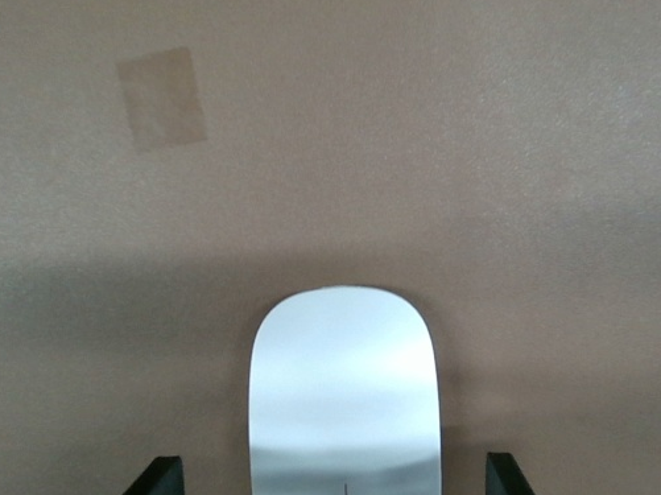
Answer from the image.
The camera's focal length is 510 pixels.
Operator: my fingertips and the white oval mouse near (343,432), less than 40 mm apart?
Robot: Yes
